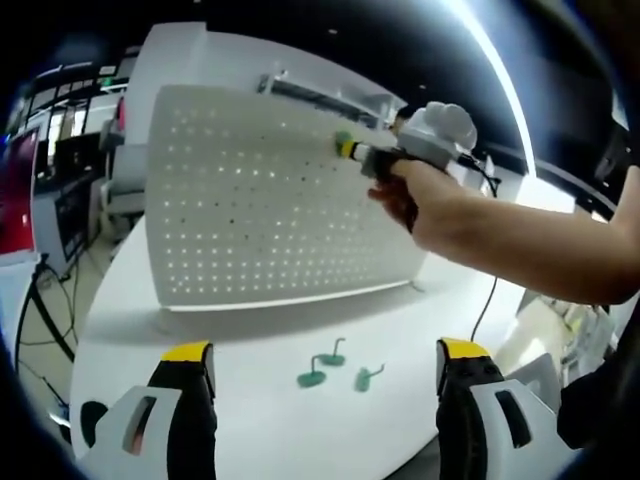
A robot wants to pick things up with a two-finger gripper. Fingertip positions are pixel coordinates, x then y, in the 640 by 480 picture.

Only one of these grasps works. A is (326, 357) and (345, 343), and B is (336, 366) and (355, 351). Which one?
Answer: A

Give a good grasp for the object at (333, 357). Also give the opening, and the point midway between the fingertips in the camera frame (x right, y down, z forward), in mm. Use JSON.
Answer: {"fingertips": [[324, 342], [344, 360]], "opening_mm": 48, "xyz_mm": [19, 184, 334]}

